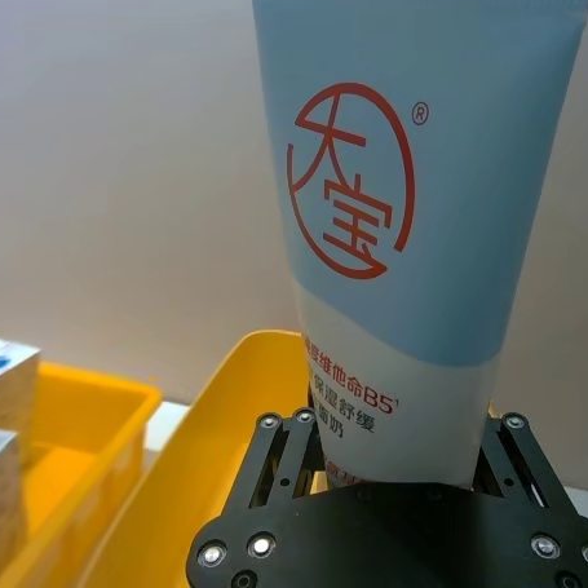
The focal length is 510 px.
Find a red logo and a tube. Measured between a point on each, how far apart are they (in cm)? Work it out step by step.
Red logo: pixel (345, 246), depth ≈ 9.1 cm
Tube: pixel (416, 80), depth ≈ 7.0 cm
Gap in the image plane ≈ 2.4 cm
Depth gap = 9.1 - 7.0 = 2.1 cm
Straight-line distance = sqrt(gap in the image plane^2 + depth gap^2) = sqrt(2.4^2 + 2.1^2) = 3.2 cm
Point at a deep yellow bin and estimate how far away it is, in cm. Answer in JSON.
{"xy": [92, 416], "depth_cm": 40.2}
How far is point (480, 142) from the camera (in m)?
0.07
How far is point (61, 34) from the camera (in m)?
0.42
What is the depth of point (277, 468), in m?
0.14
